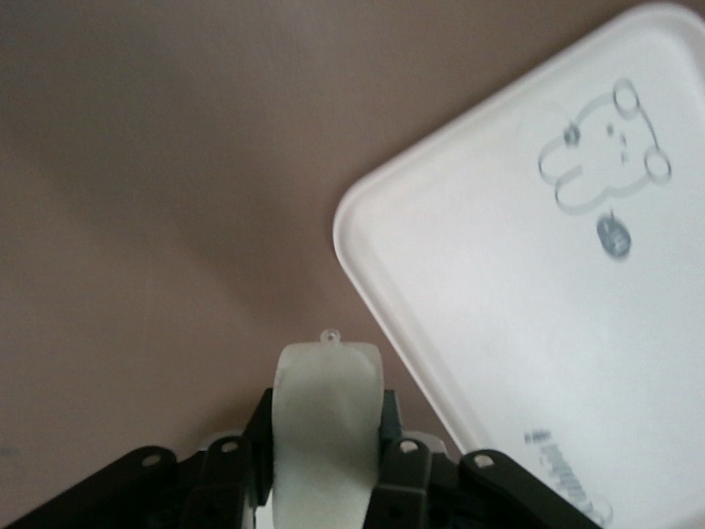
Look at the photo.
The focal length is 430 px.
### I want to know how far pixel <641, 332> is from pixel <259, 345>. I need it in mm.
I get 231 millimetres.

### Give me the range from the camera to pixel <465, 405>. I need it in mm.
Approximately 265 millimetres.

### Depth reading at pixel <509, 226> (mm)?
About 243 millimetres.

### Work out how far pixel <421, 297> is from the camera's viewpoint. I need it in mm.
About 251 millimetres.

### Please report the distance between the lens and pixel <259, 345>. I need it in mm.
The camera is 264 millimetres from pixel <259, 345>.

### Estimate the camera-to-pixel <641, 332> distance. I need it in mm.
Close to 254 millimetres.

